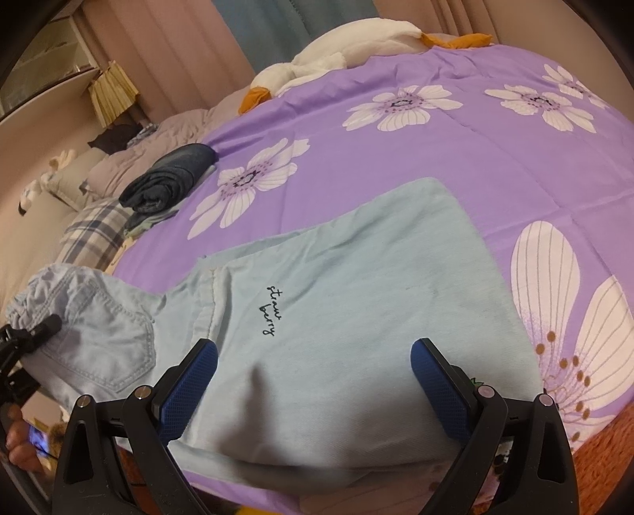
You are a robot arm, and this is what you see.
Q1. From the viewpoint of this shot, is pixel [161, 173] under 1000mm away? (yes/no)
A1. Yes

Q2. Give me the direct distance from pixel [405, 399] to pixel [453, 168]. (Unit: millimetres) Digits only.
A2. 212

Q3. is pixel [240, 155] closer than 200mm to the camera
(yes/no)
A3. No

